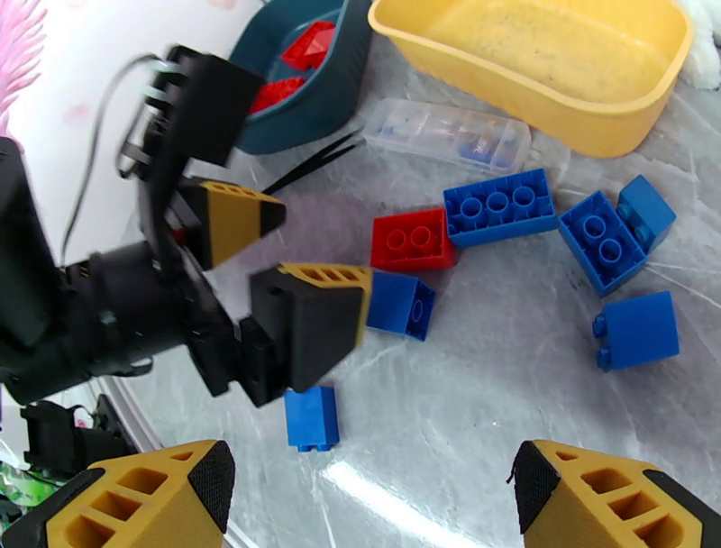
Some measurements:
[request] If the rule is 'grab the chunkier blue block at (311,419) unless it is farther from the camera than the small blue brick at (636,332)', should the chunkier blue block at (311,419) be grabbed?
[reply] no
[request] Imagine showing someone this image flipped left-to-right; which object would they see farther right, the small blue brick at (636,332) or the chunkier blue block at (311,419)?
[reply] the chunkier blue block
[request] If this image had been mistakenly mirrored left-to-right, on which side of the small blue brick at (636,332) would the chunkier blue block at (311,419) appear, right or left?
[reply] right
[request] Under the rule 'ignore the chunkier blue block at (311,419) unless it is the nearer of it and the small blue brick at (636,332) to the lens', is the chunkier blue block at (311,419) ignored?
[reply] yes
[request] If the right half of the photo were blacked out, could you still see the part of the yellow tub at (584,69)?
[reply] no
